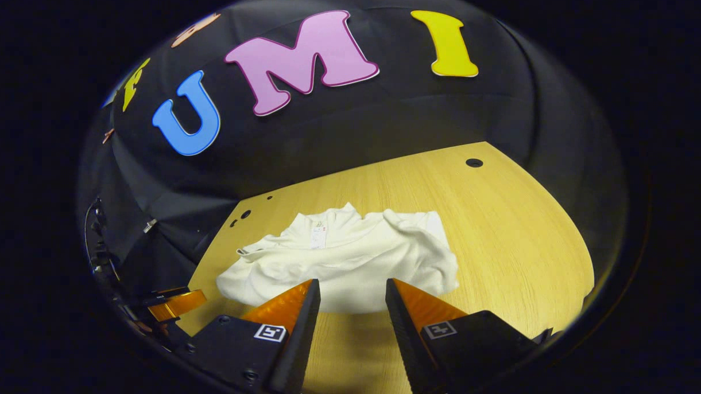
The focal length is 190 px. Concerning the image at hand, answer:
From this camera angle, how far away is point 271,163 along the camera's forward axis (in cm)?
59.3

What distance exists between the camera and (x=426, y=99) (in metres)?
0.446

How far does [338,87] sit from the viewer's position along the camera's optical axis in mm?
408

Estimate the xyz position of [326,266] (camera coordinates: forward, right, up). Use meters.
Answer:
(0.343, -0.048, -0.158)

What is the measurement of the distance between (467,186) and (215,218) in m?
1.066

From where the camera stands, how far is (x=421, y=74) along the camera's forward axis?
0.381 meters

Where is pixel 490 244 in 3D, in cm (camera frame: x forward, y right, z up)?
(25.1, 25.4, -9.4)

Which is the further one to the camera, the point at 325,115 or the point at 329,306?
the point at 325,115

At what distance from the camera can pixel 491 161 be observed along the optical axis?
434 mm

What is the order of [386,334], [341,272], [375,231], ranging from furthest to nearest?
1. [375,231]
2. [341,272]
3. [386,334]

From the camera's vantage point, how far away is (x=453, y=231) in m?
0.309

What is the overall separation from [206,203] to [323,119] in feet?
2.398

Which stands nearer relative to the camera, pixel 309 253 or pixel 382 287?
pixel 382 287

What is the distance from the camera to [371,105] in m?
0.459

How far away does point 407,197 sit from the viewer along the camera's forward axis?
44.2 cm

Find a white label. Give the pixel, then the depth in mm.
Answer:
[318, 236], 423 mm

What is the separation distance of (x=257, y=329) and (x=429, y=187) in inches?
18.45

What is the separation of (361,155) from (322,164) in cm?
14.0
